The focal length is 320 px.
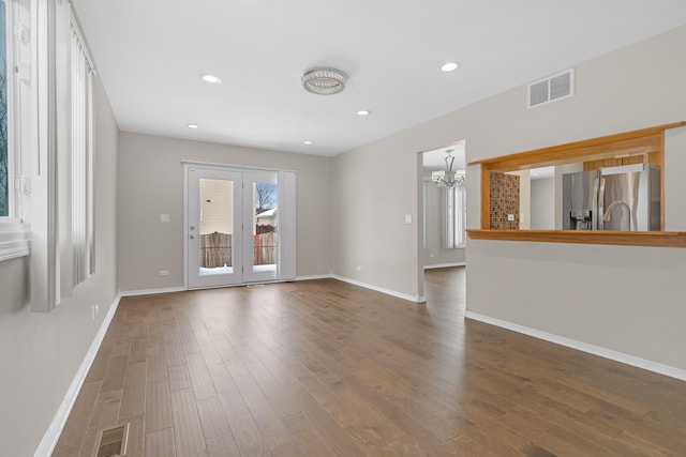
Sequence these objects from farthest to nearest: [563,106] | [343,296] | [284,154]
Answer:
1. [284,154]
2. [343,296]
3. [563,106]

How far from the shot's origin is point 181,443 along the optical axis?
5.45 ft

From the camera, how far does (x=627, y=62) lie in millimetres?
2650

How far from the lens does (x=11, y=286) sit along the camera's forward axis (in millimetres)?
1260

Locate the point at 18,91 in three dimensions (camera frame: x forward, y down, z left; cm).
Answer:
(141, -60, 142)

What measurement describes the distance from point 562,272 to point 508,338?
0.82 m

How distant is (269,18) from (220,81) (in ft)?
4.06

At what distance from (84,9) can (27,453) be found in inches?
104

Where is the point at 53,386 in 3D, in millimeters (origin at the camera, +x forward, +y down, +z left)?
(1731, 855, 1562)

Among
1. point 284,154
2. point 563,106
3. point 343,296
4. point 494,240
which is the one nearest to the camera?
point 563,106

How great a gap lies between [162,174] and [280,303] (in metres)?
2.97

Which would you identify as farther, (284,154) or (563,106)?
(284,154)

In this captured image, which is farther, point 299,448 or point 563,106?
point 563,106

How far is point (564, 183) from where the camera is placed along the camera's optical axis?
10.4ft

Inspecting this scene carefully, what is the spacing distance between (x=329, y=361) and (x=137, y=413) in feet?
4.42

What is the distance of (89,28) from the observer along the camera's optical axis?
7.91 feet

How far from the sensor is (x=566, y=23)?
235cm

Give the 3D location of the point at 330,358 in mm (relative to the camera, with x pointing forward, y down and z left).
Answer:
(2740, 1106, 105)

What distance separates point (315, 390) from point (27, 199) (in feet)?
6.23

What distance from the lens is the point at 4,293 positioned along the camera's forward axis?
120cm

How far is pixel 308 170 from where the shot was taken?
6.71m

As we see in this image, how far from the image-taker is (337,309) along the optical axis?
169 inches

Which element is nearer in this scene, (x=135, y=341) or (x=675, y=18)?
(x=675, y=18)
